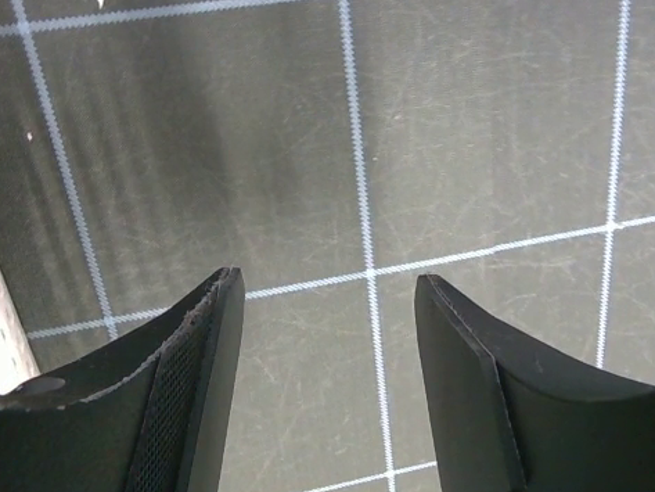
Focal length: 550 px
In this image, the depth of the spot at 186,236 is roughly eight inches.
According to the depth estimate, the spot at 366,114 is eight inches from the camera.
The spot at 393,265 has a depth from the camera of nine inches.
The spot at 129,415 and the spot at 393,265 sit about six inches from each other.
